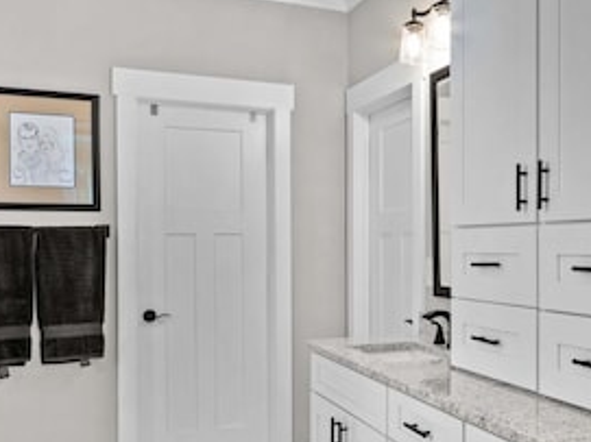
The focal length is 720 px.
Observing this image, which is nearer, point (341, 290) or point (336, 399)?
point (336, 399)

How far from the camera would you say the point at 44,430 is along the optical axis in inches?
142

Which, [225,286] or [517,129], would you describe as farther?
[225,286]

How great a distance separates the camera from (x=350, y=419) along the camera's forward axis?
2.51 m

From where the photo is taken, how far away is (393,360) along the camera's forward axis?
8.72ft

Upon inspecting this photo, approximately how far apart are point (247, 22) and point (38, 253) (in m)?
1.61

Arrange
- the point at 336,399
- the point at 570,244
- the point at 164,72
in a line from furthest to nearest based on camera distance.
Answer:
the point at 164,72 > the point at 336,399 > the point at 570,244

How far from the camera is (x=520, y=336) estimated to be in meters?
1.97

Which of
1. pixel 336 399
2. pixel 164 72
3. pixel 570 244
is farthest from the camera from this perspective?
pixel 164 72

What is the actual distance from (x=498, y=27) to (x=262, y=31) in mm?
2110

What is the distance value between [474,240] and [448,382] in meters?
0.45

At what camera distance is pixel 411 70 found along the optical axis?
3.26 meters

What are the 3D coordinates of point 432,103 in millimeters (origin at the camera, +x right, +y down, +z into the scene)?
(599, -508, 3045)

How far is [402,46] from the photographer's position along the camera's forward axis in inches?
121

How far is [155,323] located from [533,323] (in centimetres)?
237

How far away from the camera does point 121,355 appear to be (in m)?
3.68

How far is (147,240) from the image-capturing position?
3808 millimetres

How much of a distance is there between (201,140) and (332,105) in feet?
2.50

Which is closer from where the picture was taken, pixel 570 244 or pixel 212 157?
pixel 570 244

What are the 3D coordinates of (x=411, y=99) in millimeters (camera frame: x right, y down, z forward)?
(561, -584, 3393)

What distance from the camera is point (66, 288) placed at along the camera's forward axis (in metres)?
3.58

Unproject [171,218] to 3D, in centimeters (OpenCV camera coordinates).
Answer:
(-63, -1, 387)

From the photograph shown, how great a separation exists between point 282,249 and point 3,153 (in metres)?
1.42
